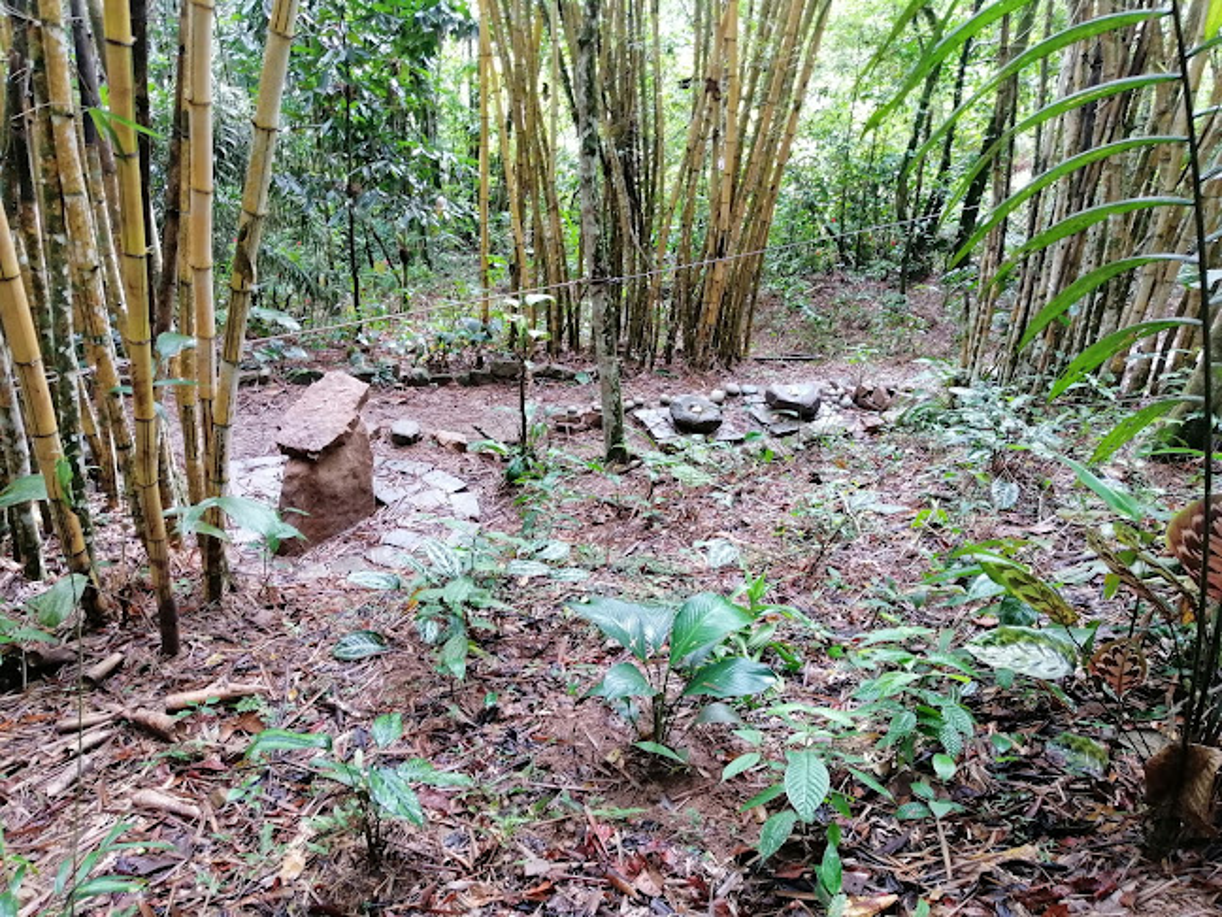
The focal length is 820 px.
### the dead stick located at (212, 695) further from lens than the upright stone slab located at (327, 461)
nope

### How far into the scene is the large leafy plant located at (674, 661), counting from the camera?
158.9 cm

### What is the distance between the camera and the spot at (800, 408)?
427.0 cm

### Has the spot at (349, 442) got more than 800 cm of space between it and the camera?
nope

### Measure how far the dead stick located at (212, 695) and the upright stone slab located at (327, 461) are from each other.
146.4 cm

